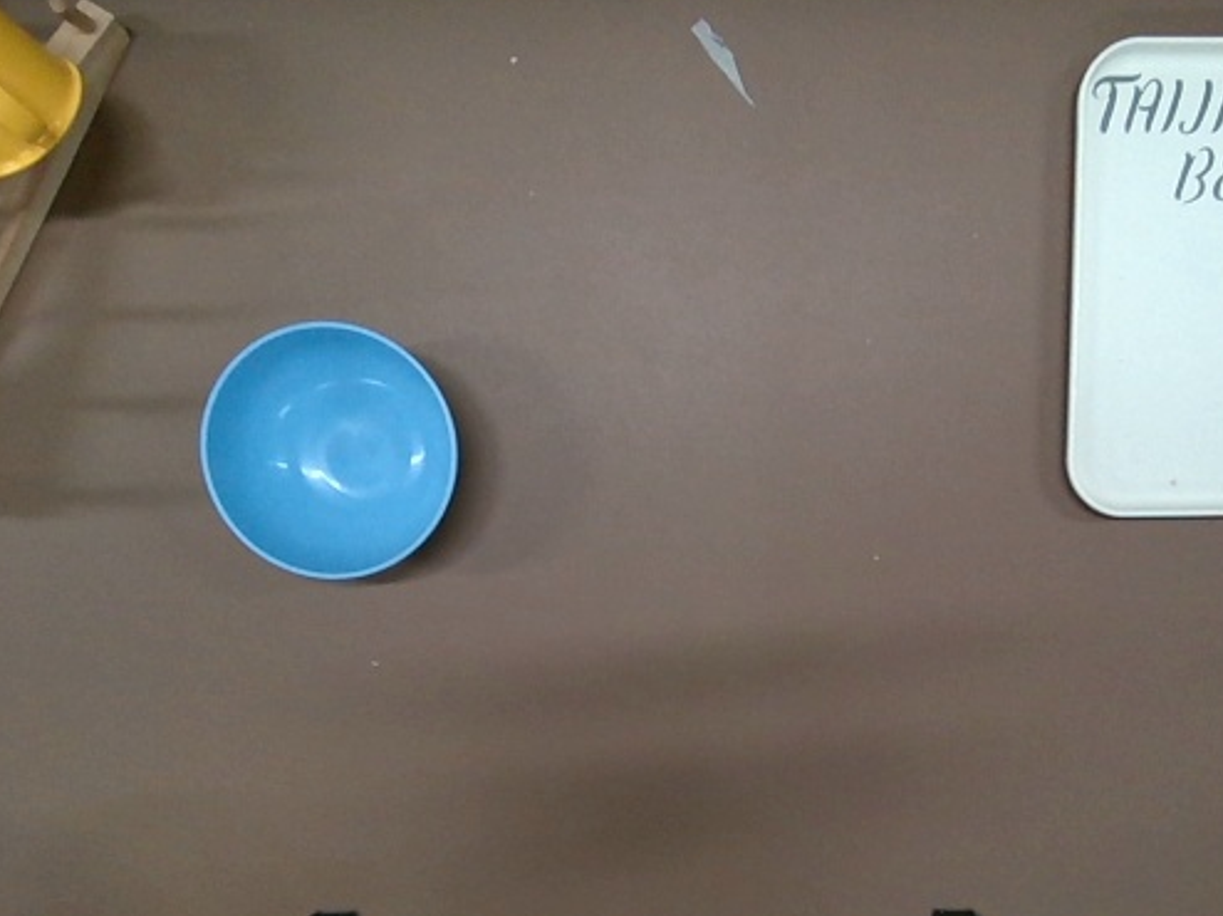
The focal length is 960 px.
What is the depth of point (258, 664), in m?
0.561
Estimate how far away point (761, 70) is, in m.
0.526
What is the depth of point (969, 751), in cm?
57.5
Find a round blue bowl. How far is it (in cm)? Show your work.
Position in the image: (332, 456)
Edge pixels: (201, 450), (456, 450)
Apparent size = 456 - 201 = 255 px
True size ≈ 13.3 cm
Depth = focal length × true size / apparent size = 960 × 13.3 / 255 = 50.1 cm
